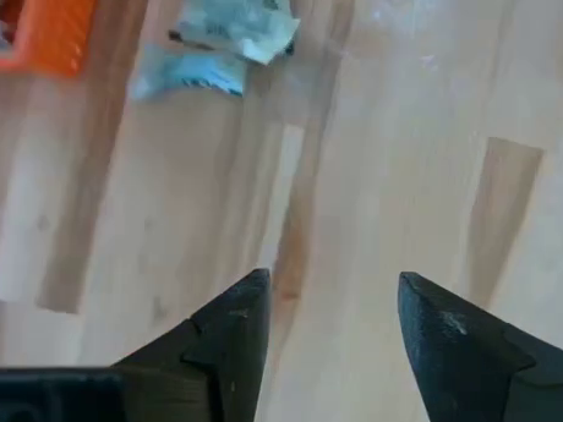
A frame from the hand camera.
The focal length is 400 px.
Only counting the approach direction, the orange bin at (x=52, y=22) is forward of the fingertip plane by 3.3 inches.
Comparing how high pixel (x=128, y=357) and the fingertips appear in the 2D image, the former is lower.
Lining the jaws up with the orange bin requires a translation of 4.5 inches to the left and 3.1 inches up.
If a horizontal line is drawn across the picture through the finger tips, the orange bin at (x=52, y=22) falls above it.
